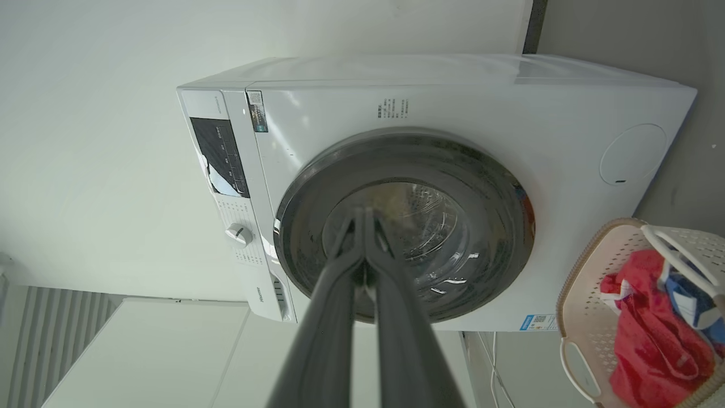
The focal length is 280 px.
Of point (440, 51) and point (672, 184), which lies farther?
point (440, 51)

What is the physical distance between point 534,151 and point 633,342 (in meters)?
0.33

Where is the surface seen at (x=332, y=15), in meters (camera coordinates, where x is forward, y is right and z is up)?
(0.870, -0.086, 0.586)

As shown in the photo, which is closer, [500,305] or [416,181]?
[416,181]

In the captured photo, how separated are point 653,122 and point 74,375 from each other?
7.573ft

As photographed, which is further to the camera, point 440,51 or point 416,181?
point 440,51

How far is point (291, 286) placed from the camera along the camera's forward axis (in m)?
0.66

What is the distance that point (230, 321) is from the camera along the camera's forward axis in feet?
5.11

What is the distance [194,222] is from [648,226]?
5.102 ft

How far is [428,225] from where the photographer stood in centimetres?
58.7

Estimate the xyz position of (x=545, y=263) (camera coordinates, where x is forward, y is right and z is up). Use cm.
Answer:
(58.7, 39.5, -13.3)

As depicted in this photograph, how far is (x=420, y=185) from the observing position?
0.49 metres

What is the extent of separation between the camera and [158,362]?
1365 mm

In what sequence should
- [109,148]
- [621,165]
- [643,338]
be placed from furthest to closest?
[109,148], [621,165], [643,338]

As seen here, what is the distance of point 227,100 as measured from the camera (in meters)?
0.44

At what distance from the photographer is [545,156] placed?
457 mm

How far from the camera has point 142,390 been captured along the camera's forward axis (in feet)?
4.12

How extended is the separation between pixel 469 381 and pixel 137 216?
177.4 cm

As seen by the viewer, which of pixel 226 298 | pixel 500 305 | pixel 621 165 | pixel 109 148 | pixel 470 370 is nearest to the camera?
pixel 621 165

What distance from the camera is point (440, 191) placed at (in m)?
0.49

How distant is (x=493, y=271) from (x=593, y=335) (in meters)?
0.23

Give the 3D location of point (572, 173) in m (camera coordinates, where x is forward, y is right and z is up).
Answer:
(0.473, 0.366, 0.048)

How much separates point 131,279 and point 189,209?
763mm
